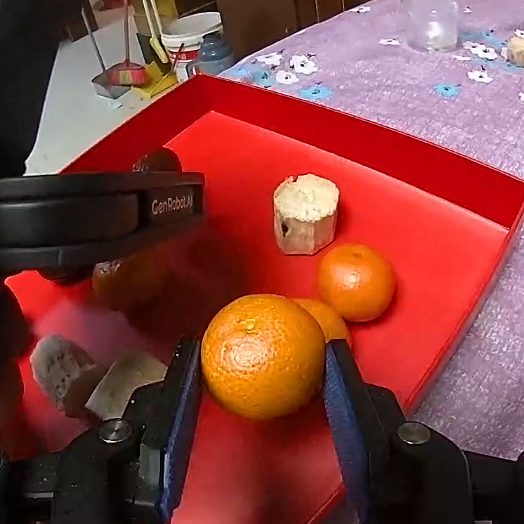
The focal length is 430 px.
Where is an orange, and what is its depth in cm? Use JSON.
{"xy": [263, 347], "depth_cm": 10.4}
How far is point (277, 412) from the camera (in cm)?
10.4
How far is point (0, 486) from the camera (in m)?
0.055
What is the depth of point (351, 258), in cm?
16.9
